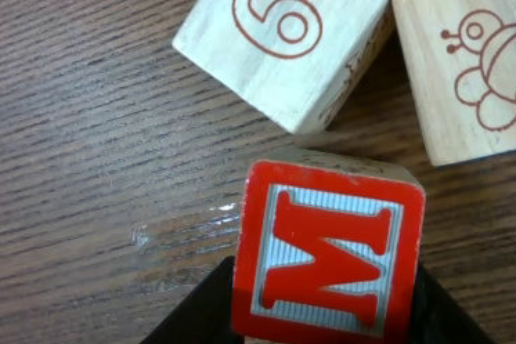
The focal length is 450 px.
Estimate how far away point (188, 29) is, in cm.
8.3
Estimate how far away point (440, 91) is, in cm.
7.4
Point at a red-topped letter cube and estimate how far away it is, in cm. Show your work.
Location: (332, 206)
Endpoints: (239, 239), (416, 265)
Size in the image = √((416 - 239)² + (265 - 239)²) = 179 px
Actual size ≈ 3.0 cm
Distance from the camera = focal length × actual size / size in the image = 450 × 3.0 / 179 = 7.5 cm
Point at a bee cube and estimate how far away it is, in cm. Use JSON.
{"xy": [498, 31], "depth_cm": 7.2}
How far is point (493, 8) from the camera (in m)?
0.072
